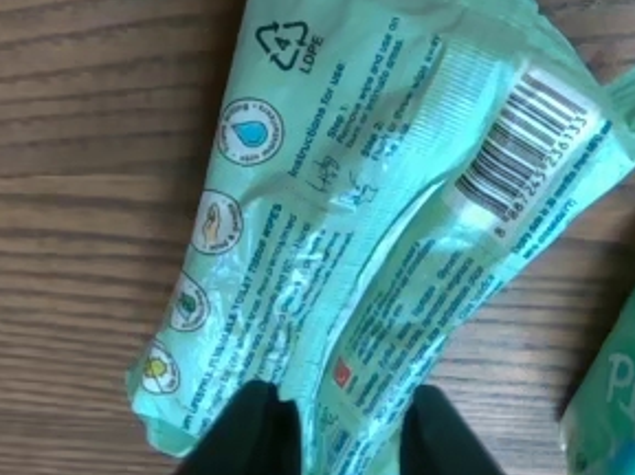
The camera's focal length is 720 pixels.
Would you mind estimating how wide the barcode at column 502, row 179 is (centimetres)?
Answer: approx. 1.2 centimetres
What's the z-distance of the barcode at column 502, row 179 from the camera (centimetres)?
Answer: approx. 12.7 centimetres
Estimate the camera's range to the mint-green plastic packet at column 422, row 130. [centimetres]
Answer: approx. 12.6 centimetres
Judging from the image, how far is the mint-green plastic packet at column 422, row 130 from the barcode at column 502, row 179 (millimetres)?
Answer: approx. 17 millimetres
